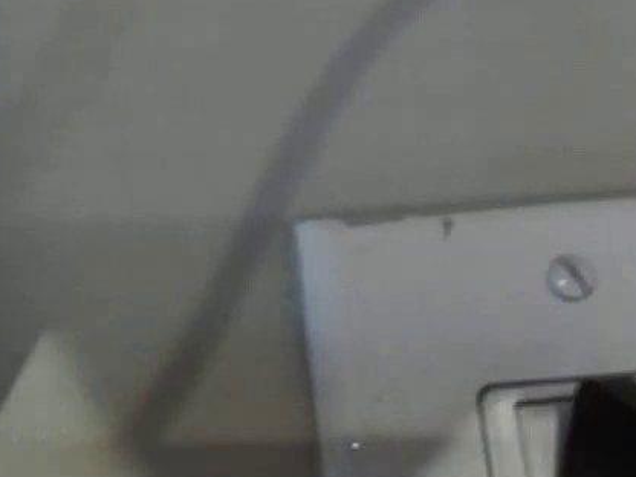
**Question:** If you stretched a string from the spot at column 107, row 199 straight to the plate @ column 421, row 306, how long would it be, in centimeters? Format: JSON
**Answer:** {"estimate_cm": 5.0}

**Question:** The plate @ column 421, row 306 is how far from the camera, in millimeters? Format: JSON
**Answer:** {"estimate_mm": 175}

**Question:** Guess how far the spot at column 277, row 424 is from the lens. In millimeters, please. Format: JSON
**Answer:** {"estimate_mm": 172}

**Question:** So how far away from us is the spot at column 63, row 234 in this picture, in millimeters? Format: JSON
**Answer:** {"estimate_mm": 172}

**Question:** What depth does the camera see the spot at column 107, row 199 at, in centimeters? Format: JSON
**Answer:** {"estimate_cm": 17.5}

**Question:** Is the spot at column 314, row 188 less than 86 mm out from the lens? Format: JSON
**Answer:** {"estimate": false}

